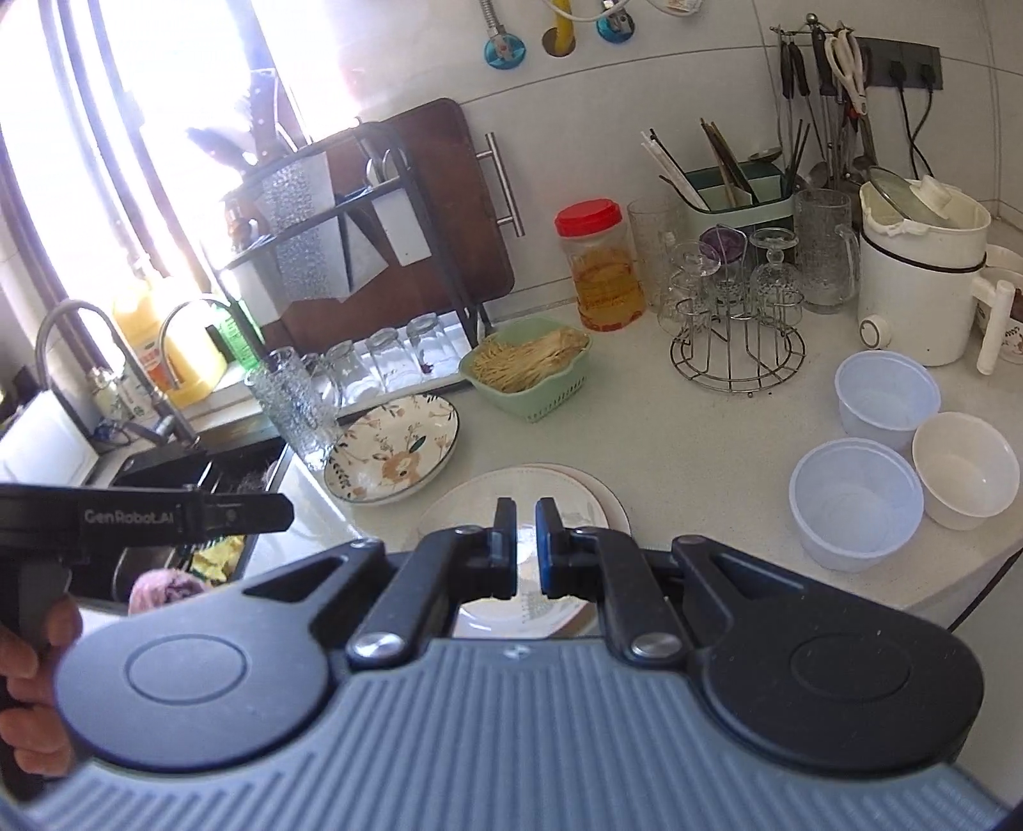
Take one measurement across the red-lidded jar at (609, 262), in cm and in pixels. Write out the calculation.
Actual size ≈ 8.5 cm
Edges: (572, 273), (631, 256)
Apparent size = sqrt((631 - 572)^2 + (273 - 256)^2) = 61 px
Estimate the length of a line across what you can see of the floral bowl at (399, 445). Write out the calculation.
Actual size ≈ 18.2 cm
Edges: (335, 496), (451, 404)
Apparent size = sqrt((451 - 335)^2 + (496 - 404)^2) = 148 px
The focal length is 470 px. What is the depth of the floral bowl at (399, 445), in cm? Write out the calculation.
Depth = focal length * actual size / apparent size = 470 * 18.2 / 148 = 57.8 cm
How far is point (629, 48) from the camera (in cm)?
50.8
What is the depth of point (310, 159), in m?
0.452
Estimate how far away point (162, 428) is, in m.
0.710
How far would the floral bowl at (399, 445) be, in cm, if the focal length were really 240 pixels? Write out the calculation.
Depth = focal length * actual size / apparent size = 240 * 18.2 / 148 = 29.5 cm
